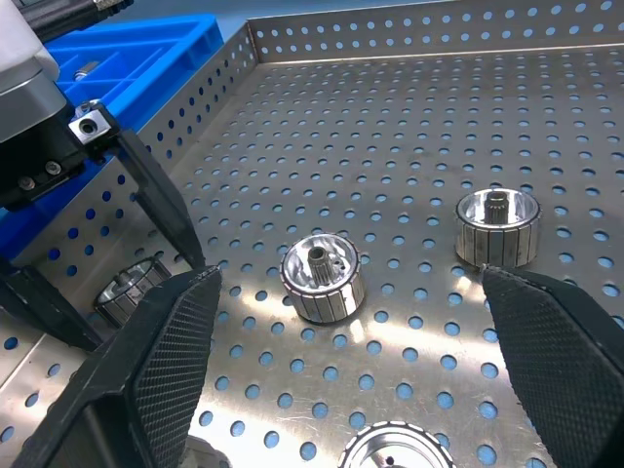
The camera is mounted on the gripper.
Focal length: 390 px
Identify the one closer to the camera: the spot at (247, 68) or the spot at (51, 122).
The spot at (51, 122)
Find the depth of the spot at (381, 258).
About 21.1 centimeters
Estimate how far from the lens the spot at (199, 177) is.
About 29.2 centimeters
Please compute the straight-line distance between the spot at (199, 177) and the spot at (249, 316).
About 13.3 centimeters
